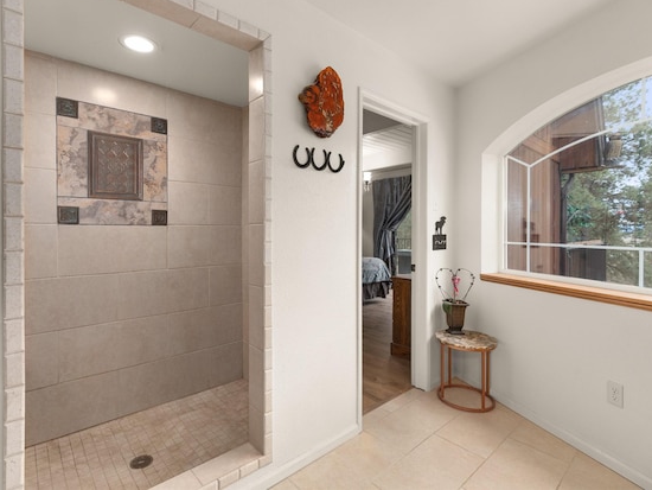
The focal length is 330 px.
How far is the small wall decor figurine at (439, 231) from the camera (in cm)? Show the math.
Edges: (440, 216), (440, 250)
Actual span ≈ 27.1 cm
Span in pixels = 250 - 216 = 34 px
Distance from the camera = focal length * actual span / span in pixels = 330 * 27.1 / 34 = 263.0 cm
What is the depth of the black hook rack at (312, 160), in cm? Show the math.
Edges: (291, 155), (344, 165)
Actual span ≈ 29.6 cm
Span in pixels = sqrt((344 - 291)^2 + (165 - 155)^2) = 54 px
Distance from the camera = focal length * actual span / span in pixels = 330 * 29.6 / 54 = 180.9 cm
